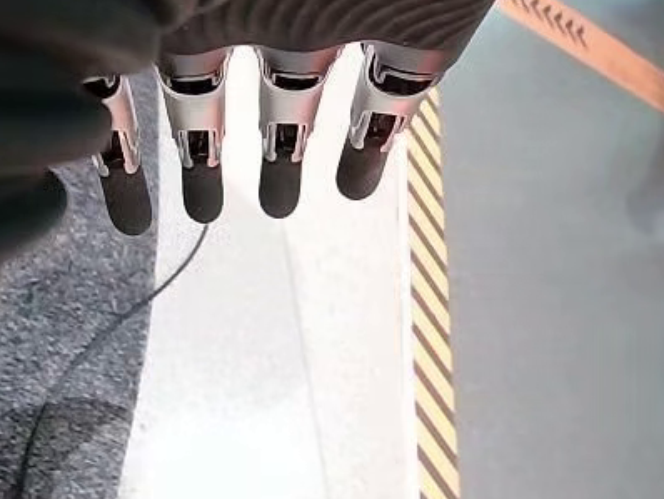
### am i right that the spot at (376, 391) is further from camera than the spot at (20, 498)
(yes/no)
Yes

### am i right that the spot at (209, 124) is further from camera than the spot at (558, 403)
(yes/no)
No

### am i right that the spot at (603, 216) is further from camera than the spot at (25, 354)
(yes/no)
Yes

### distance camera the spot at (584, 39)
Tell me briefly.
It's about 176.8 cm away.

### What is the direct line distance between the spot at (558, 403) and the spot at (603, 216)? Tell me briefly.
approx 55.3 cm

